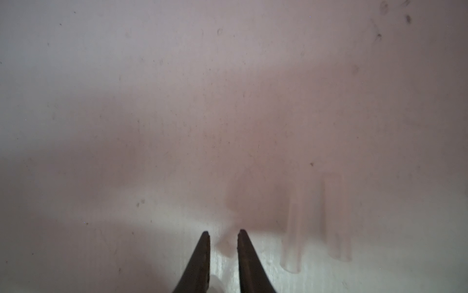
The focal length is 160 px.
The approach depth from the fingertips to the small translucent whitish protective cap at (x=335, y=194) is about 0.019 m.
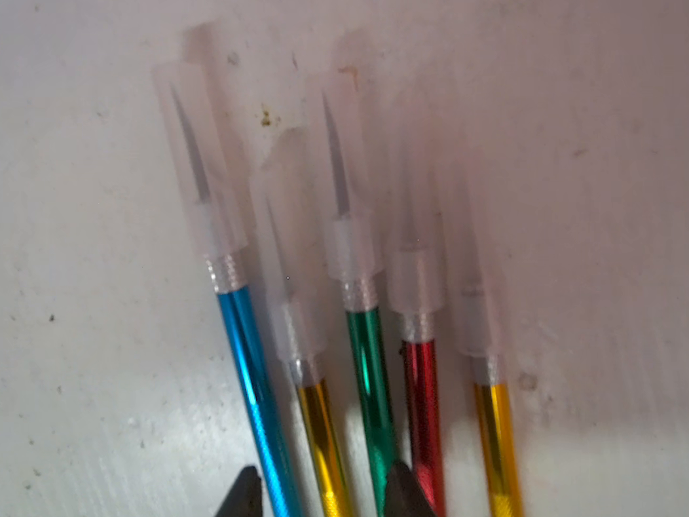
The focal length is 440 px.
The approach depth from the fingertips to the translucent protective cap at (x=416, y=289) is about 0.023 m.
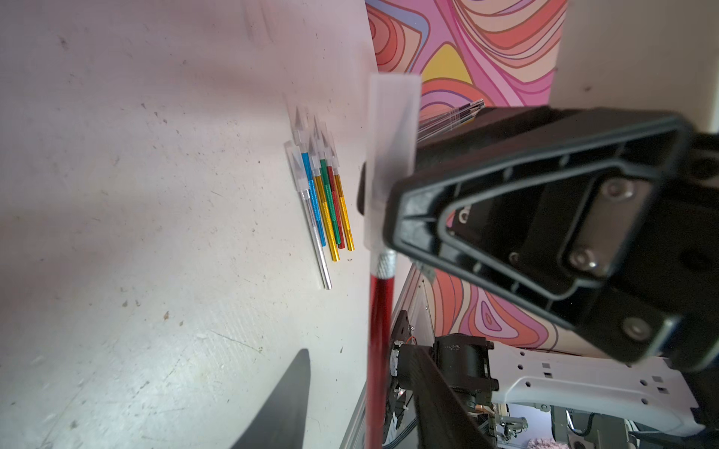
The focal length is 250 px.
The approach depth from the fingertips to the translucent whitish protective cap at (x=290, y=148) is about 0.182 m.
